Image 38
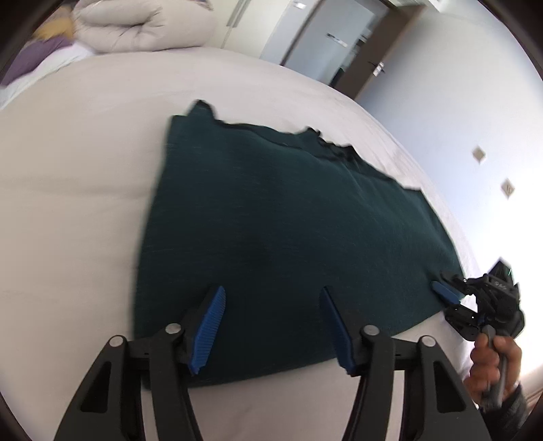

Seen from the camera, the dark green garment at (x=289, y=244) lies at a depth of 158 mm.
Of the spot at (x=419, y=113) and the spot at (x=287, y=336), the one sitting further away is the spot at (x=419, y=113).
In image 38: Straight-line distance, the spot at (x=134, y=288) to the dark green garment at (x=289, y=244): 113 mm.
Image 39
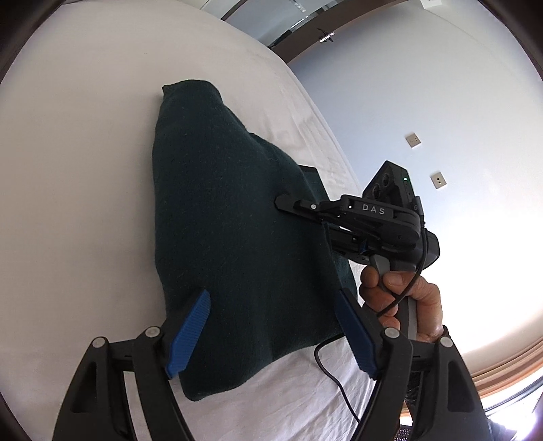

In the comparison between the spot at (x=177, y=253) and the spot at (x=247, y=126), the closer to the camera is the spot at (x=177, y=253).
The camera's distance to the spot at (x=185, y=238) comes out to 134 mm.
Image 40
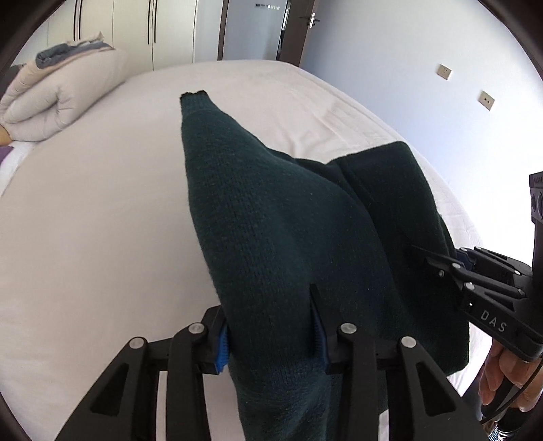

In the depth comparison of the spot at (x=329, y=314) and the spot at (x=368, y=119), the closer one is the spot at (x=329, y=314).
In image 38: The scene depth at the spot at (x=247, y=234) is 149 mm.
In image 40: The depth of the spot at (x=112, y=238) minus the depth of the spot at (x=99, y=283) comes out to 38 mm.
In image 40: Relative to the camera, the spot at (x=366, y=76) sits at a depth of 1166 mm.
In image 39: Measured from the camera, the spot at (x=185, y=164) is 148 mm away.
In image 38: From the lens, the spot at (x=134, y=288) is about 103 mm away.
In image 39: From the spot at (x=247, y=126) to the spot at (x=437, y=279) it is 1435 mm.
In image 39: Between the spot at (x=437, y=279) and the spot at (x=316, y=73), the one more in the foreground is the spot at (x=437, y=279).
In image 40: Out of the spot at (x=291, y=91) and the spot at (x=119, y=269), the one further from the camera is the spot at (x=291, y=91).
